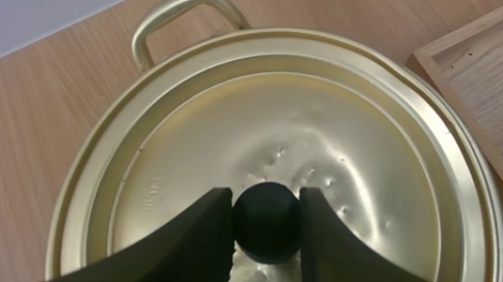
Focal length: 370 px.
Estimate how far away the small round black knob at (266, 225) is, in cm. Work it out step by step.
Actual span ≈ 2.8 cm
Edges: (266, 183), (266, 264)
Span in the image = 264 − 183 = 81 px
Distance = focal length × actual span / span in the image = 370 × 2.8 / 81 = 12.8 cm
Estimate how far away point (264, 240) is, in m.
0.12
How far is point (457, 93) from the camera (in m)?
0.22
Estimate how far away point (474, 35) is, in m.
0.22
